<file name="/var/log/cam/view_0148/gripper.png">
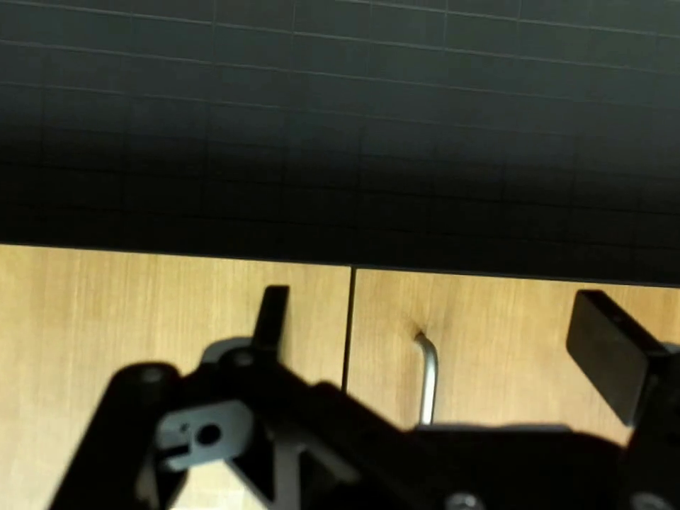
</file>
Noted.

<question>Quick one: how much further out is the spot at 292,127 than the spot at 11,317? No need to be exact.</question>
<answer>About 34 cm.</answer>
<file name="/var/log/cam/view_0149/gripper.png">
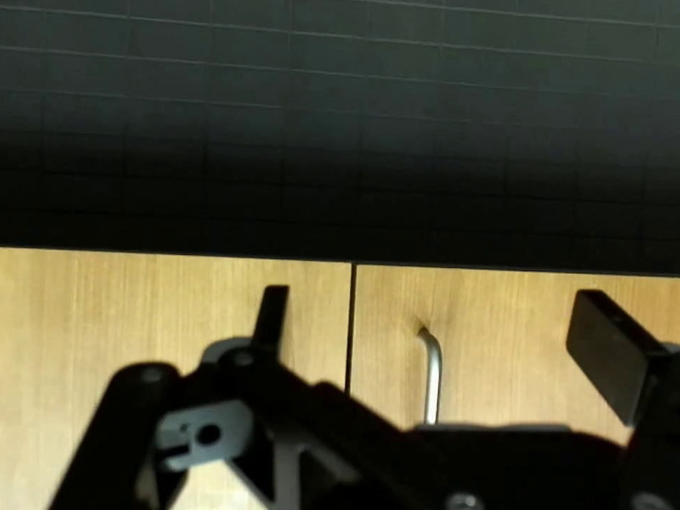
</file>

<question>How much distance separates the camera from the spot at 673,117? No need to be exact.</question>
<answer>About 76 cm.</answer>
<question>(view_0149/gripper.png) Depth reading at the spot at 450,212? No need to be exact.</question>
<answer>About 73 cm.</answer>
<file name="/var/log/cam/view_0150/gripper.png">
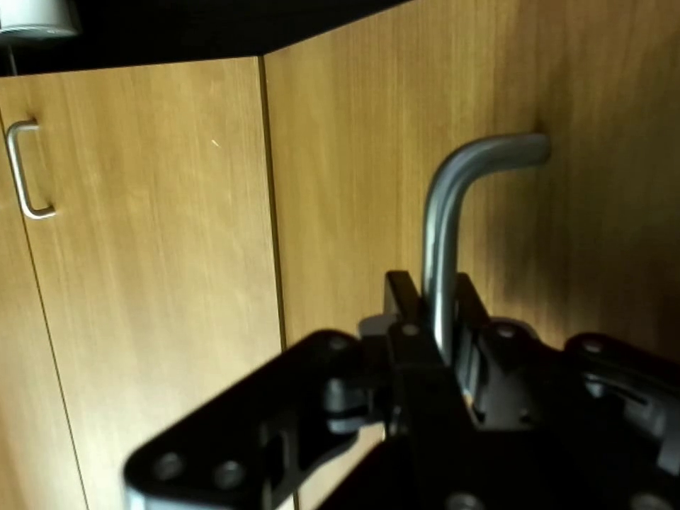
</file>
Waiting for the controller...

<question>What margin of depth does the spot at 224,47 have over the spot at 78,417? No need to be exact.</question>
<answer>About 17 cm.</answer>
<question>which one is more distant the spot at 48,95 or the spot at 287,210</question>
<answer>The spot at 48,95.</answer>
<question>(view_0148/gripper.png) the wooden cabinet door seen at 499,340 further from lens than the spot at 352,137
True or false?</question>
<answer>False.</answer>
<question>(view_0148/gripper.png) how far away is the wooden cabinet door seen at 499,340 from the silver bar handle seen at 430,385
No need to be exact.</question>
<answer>About 8 cm.</answer>
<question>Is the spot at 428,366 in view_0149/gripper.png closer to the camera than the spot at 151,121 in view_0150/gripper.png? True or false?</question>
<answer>True.</answer>
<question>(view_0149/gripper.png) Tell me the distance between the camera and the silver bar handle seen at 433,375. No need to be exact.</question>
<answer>About 36 cm.</answer>
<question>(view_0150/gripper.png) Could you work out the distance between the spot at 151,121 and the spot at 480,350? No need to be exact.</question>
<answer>About 45 cm.</answer>
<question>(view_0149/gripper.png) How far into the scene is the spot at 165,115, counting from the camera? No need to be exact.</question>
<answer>About 67 cm.</answer>
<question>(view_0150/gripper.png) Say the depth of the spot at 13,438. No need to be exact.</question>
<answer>About 75 cm.</answer>
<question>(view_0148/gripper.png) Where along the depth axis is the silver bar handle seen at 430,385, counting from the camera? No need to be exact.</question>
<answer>About 36 cm.</answer>
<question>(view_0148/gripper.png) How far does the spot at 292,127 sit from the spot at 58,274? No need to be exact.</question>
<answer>About 41 cm.</answer>
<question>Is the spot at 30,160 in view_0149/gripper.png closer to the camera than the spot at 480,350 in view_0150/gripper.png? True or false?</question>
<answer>False.</answer>
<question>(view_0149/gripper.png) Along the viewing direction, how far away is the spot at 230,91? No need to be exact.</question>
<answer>About 68 cm.</answer>
